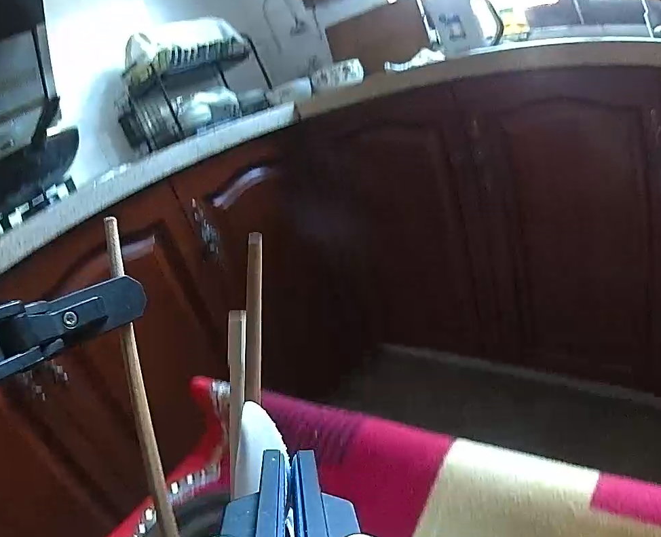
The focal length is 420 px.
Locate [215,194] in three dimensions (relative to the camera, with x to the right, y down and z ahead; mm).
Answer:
(-232, -159, 841)

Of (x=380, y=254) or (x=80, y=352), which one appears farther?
(x=380, y=254)

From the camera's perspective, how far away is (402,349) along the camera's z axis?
47.57 inches

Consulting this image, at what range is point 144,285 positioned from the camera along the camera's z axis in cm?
72.0

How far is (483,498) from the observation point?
200 millimetres

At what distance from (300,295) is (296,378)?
211mm

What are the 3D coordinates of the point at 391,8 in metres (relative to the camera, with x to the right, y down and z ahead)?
(0.229, -0.890, 1.211)

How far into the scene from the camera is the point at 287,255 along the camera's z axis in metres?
1.005

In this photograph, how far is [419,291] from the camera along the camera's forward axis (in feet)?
3.473

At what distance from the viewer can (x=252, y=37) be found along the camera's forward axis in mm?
1585

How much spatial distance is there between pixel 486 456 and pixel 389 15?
1408 mm

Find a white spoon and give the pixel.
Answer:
(258, 440)

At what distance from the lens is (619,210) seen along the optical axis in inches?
25.65

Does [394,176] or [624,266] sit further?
[394,176]

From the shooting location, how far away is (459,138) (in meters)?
0.803

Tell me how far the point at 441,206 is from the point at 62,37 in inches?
48.72

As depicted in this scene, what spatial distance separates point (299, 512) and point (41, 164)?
2.884 ft
